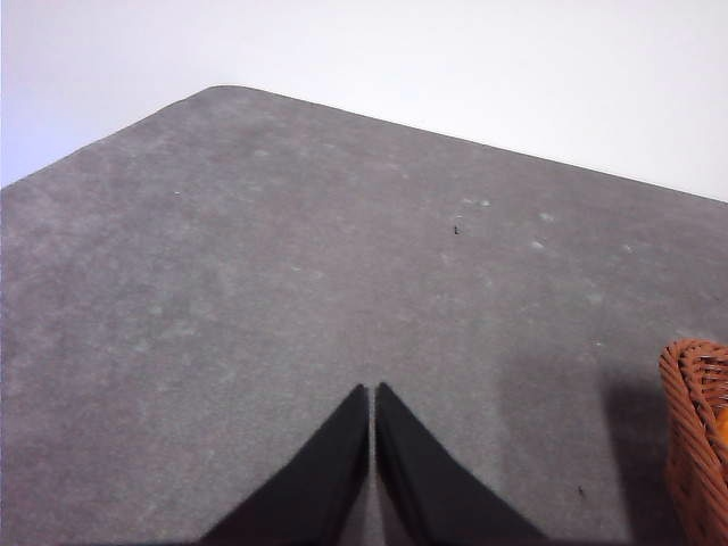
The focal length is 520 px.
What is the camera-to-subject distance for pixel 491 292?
16.05 inches

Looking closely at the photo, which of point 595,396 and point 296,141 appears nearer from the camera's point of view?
point 595,396

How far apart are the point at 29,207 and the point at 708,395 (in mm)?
457

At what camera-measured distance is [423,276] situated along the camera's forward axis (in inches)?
16.07

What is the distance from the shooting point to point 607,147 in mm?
704

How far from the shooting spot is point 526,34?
64.7 cm

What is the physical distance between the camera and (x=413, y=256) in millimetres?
431

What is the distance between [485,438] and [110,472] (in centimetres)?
18.3

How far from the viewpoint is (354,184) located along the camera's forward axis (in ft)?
1.74

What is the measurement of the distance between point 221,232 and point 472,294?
202 mm

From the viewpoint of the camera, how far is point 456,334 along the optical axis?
13.95 inches

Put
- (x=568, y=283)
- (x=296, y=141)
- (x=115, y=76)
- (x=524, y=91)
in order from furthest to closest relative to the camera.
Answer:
(x=115, y=76)
(x=524, y=91)
(x=296, y=141)
(x=568, y=283)

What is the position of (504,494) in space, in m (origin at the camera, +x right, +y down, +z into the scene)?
(0.062, 0.109, 0.255)

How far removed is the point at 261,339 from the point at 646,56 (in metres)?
0.60

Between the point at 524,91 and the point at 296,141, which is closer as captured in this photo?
the point at 296,141

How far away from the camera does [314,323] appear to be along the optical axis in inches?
13.16

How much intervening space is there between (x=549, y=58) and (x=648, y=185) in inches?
8.87

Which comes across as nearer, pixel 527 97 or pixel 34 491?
pixel 34 491

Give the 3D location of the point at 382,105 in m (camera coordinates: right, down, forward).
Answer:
(0.006, -0.235, 0.726)

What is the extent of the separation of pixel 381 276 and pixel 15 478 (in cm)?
25.2

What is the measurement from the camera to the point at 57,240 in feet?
1.16

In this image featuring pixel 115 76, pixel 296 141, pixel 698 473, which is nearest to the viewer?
pixel 698 473

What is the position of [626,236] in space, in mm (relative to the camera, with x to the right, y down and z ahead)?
(262, -39, 551)
